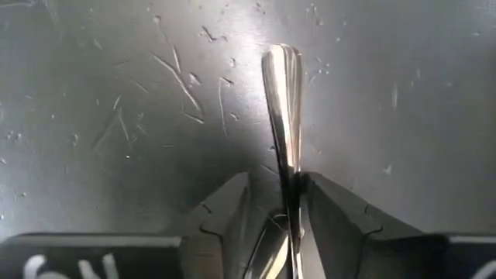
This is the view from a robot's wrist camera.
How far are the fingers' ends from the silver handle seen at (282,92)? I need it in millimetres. 40 mm.
